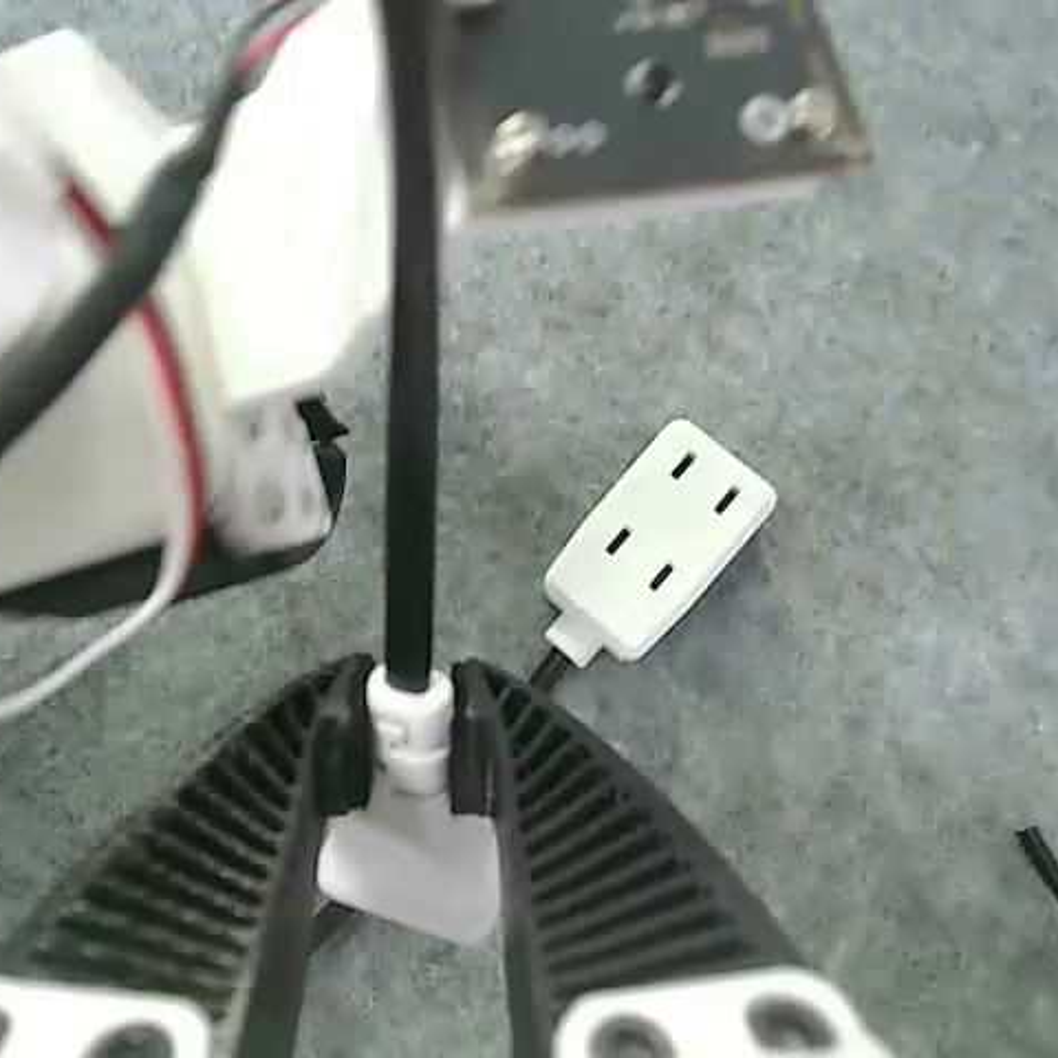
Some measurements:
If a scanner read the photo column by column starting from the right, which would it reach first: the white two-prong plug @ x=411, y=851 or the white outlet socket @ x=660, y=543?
the white outlet socket
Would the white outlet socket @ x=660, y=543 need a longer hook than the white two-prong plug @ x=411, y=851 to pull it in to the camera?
yes
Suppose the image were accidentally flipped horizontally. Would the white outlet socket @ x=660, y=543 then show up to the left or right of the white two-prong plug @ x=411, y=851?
left
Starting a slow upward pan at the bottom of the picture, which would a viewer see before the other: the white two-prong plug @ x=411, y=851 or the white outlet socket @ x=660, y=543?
the white two-prong plug
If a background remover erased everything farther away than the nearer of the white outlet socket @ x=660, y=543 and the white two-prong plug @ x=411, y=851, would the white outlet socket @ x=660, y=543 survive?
no
